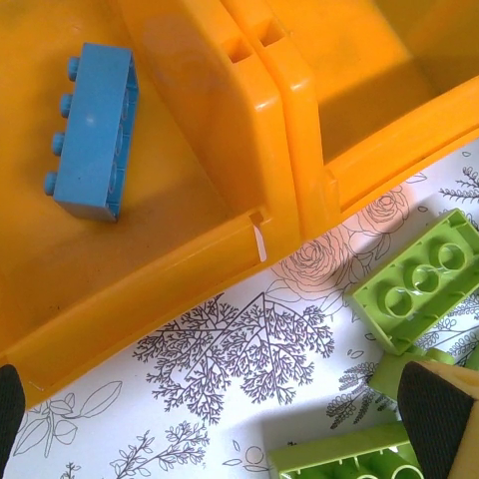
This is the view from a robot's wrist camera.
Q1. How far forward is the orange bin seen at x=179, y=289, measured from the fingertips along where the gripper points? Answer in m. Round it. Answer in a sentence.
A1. In the pointing direction, the distance still to close between the jaws and the orange bin seen at x=179, y=289 is 0.04 m.

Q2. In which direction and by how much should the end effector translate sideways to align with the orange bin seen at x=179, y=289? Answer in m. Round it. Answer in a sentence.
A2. Centering the tool tip on the orange bin seen at x=179, y=289 calls for a sideways translation of 0.01 m to the left.

